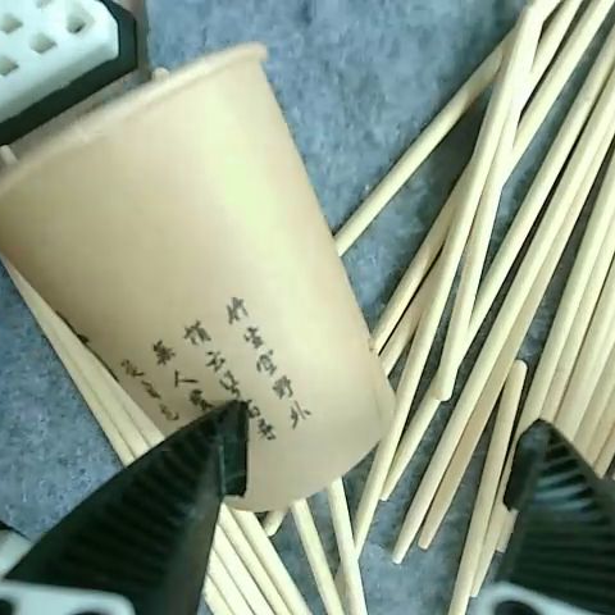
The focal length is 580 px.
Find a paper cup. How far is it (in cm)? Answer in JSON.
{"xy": [177, 258], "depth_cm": 11.1}
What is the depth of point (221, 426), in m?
0.112
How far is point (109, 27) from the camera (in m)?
0.147
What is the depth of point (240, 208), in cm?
11.2
